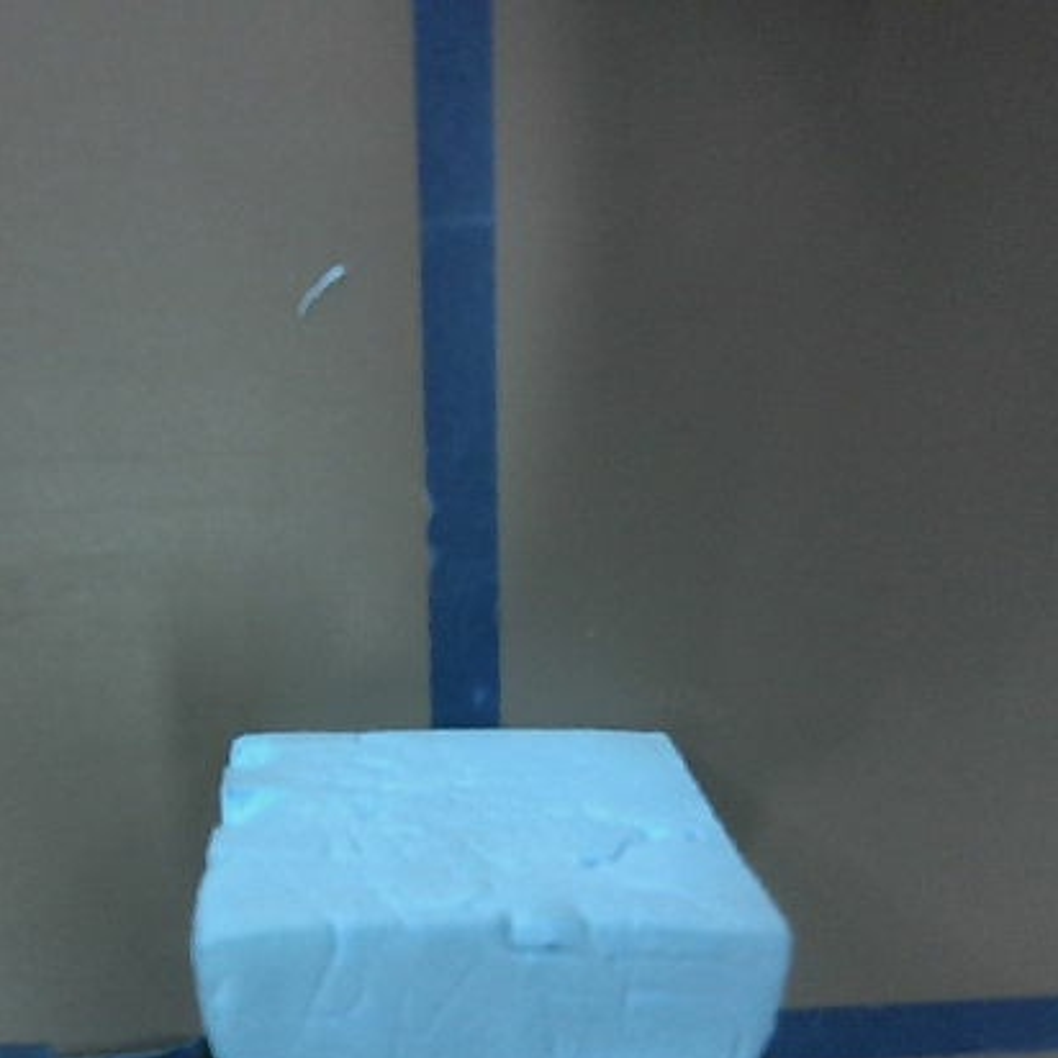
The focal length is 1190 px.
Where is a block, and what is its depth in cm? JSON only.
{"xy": [489, 956], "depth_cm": 11.7}
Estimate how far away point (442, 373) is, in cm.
16.0
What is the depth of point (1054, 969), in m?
0.184
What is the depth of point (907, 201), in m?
0.156
